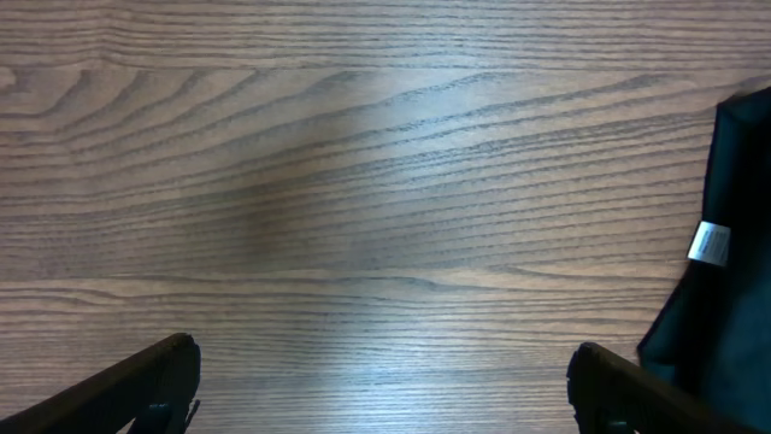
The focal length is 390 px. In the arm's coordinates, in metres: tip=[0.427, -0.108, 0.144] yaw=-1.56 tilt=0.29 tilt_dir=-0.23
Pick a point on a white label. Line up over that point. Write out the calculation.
White label: pixel (707, 251)
Spot straight below the gripper: (368, 230)
Error right in the image ≈ 0.226 m
Error up in the image ≈ -0.014 m
Image right, in the arm's axes = (cos(yaw), sin(yaw)) = (cos(-1.56), sin(-1.56)) = (0.011, -1.000)
Image up, in the arm's axes = (-sin(yaw), cos(yaw)) = (1.000, 0.011)
Move = error right × image right + error up × image up = 0.226 × (0.011, -1.000) + (-0.014) × (1.000, 0.011) = (-0.012, -0.226) m
Goal = tip + move = (0.427, -0.108) + (-0.012, -0.226) = (0.415, -0.334) m
Length of the move = √((-0.012)² + (-0.226)²) = 0.226 m
Lined up before moving (within 0.02 m)? 0.226 ≥ 0.02, so no
